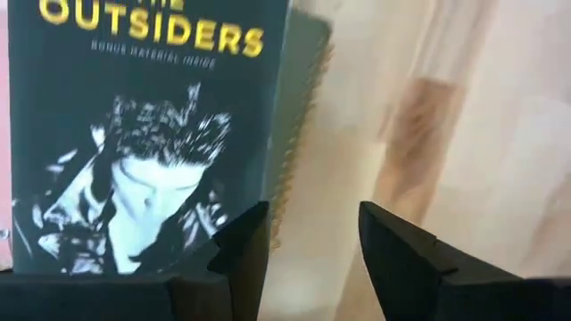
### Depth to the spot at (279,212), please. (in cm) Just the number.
22.1

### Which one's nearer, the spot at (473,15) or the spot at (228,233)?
spot at (228,233)

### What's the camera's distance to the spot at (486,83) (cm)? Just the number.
21.0

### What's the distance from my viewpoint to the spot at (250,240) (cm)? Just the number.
7.4

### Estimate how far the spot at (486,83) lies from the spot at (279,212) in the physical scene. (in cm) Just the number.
18.1

